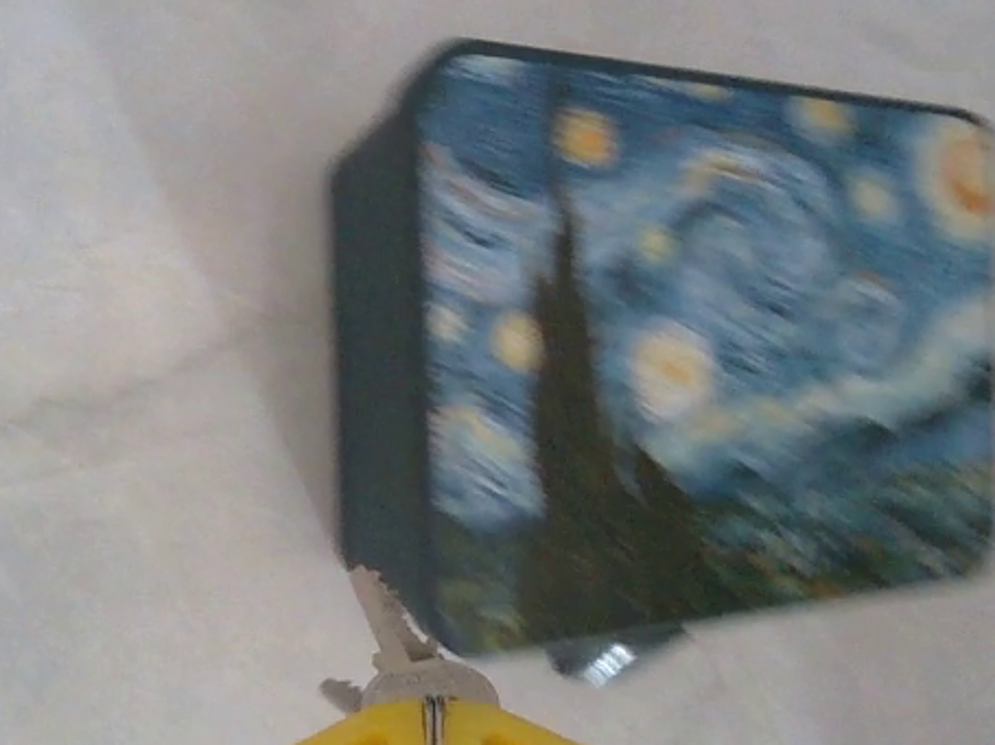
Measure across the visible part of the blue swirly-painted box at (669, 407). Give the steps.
True size ≈ 12.5 cm
Opposite edges: (669, 71), (669, 623)
Size in pixels = 623 - 71 = 552 px
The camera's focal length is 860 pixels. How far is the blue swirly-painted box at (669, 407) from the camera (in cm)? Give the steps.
Depth = focal length × true size / size in pixels = 860 × 12.5 / 552 = 19.5 cm
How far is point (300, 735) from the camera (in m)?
0.24
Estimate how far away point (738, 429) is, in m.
0.20
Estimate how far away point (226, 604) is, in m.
0.23
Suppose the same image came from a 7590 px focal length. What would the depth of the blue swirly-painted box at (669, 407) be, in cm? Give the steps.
Depth = focal length × true size / size in pixels = 7590 × 12.5 / 552 = 171.9 cm
